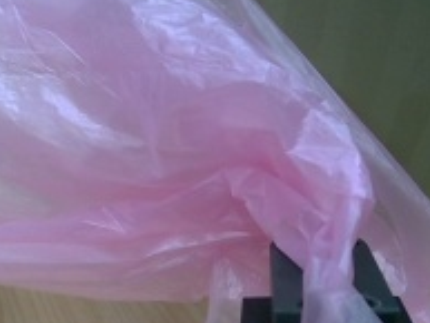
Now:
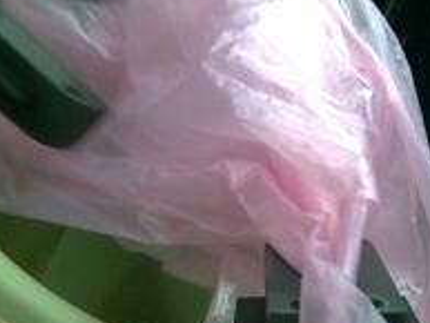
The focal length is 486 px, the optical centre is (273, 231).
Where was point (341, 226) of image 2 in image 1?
moved
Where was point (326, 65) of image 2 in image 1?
out of view
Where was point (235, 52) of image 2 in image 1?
out of view
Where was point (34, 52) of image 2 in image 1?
out of view
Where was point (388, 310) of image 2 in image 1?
on the gripper
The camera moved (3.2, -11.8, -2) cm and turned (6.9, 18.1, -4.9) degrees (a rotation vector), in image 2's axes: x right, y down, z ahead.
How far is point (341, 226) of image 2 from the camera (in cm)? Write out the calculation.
In image 1: it moved, so can't triangulate
Depth by eye ≈ 9.7 cm
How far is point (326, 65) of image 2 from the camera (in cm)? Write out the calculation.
In image 1: out of view, so can't triangulate
Depth by eye ≈ 13.0 cm
